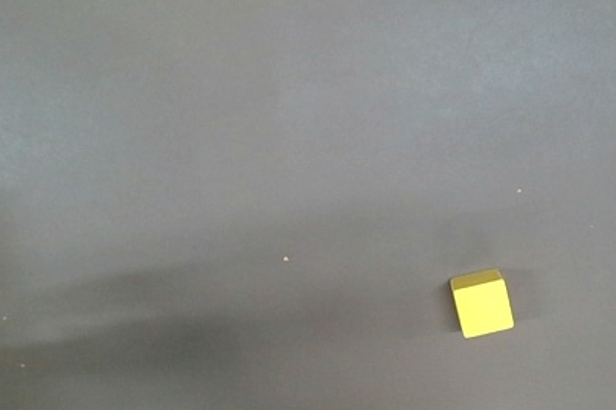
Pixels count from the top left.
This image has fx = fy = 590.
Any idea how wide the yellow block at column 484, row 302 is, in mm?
I'd estimate 52 mm.
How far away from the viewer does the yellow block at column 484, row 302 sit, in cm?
Somewhere near 55.7 cm.
